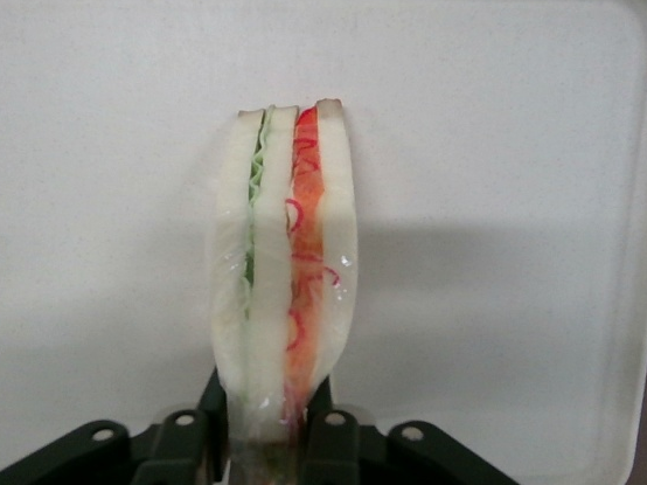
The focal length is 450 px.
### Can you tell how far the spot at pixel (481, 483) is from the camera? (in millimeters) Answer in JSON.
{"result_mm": 93}

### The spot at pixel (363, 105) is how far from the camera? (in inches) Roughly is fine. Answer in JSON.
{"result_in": 8}

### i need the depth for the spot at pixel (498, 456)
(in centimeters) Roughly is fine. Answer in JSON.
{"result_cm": 24}

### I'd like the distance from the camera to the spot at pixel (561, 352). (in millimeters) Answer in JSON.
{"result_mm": 235}

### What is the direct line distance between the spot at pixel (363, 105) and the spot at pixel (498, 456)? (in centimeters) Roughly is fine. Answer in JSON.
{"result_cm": 19}

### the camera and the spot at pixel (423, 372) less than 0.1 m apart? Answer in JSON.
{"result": false}

